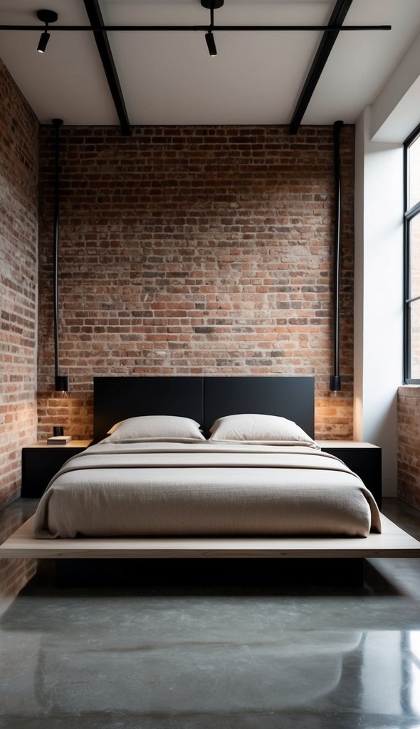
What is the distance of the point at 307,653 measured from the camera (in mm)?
2578

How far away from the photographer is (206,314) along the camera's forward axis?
245 inches

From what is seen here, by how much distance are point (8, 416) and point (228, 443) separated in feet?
5.73

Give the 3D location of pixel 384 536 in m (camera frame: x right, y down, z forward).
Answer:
(0.88, 0.86, 3.47)

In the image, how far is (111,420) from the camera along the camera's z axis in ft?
19.6

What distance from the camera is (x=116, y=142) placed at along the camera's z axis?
622cm

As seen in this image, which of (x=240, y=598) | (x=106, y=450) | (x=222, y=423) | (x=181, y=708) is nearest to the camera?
(x=181, y=708)

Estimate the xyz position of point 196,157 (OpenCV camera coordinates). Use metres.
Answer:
(-0.12, -1.90, 6.22)

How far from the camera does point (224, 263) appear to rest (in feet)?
20.4

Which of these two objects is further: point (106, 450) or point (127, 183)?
point (127, 183)

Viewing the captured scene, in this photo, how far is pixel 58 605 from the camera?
3.11 metres

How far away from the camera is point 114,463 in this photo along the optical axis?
375cm

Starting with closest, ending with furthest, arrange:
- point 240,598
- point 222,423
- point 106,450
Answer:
point 240,598, point 106,450, point 222,423

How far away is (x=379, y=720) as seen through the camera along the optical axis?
209 centimetres

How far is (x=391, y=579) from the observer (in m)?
3.54

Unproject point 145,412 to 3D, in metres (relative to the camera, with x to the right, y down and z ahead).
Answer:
(-0.56, 0.42, 5.98)

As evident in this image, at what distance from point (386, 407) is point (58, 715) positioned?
14.3 ft

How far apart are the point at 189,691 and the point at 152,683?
5.4 inches

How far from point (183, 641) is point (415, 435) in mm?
3279

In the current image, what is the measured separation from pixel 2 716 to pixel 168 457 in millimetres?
2042

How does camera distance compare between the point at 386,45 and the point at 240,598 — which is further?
the point at 386,45

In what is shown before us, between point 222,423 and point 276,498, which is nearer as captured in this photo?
point 276,498

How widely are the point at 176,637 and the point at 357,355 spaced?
3.84m
